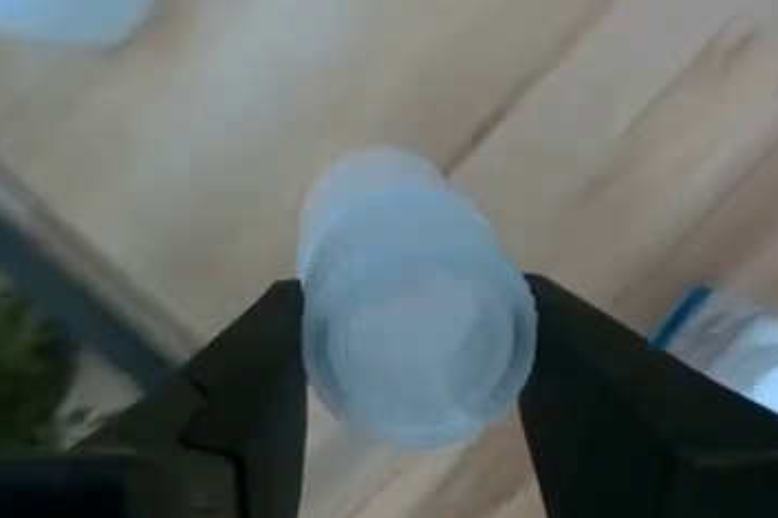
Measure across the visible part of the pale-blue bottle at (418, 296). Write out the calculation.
True span: about 2.8 cm
Opposite edges: (305, 306), (529, 288)
Span in pixels = sqrt((529 - 305)^2 + (306 - 288)^2) = 225 px
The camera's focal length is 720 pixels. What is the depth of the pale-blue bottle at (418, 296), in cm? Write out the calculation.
Distance from the camera = focal length * true span / span in pixels = 720 * 2.8 / 225 = 9.0 cm
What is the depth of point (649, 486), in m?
0.064
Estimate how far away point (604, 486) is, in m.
0.073
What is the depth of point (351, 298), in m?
0.089
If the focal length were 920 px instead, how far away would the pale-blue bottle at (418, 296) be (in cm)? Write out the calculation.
Distance from the camera = focal length * true span / span in pixels = 920 * 2.8 / 225 = 11.4 cm
